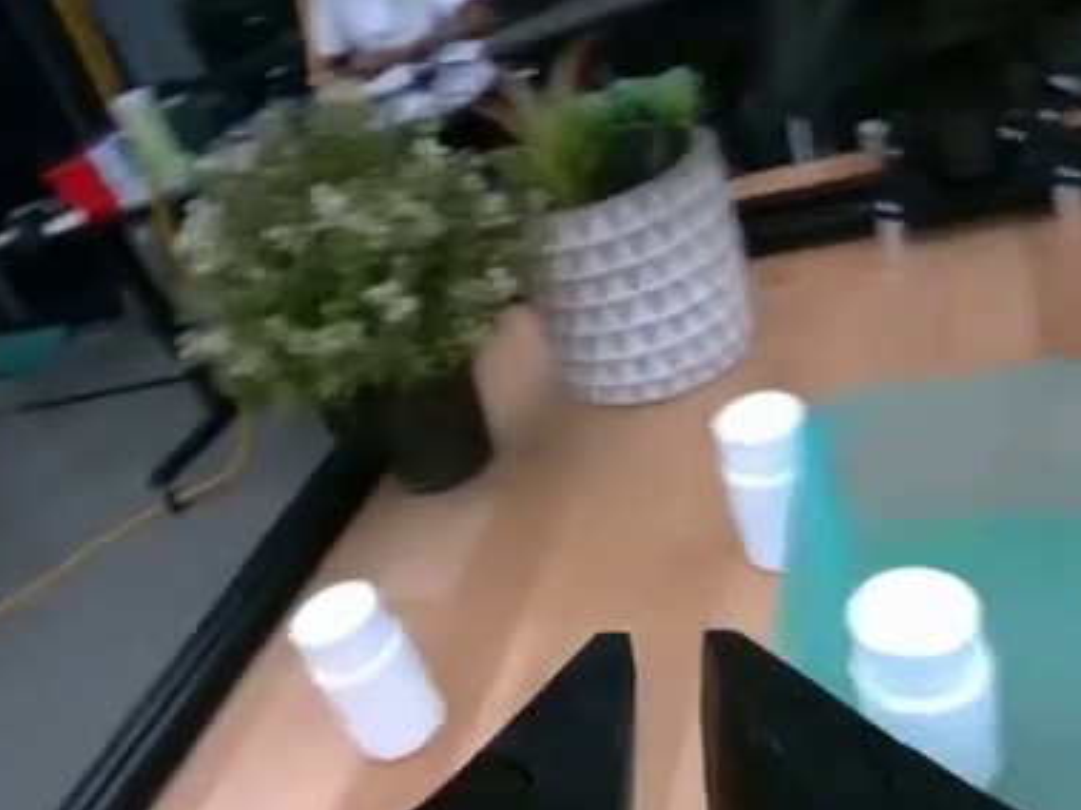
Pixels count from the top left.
Cropping away the half of the image without the plant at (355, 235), which half would be kept, right or left? -> left
Would you need to subtract from the plant's x-coordinate to reach the centre's x? -> no
Suppose the plant and the white bottle at (919, 665) were aligned directly in front of the lens, one behind the other. Which would hide the other, the white bottle at (919, 665) or the plant? -> the white bottle
Using a depth slice that isolates whichever of the white bottle at (919, 665) and the plant is nearer, would the slice contain the plant? -> no
In a top-to-bottom list of what's in the photo, would the plant be placed after the white bottle at (919, 665)? -> no
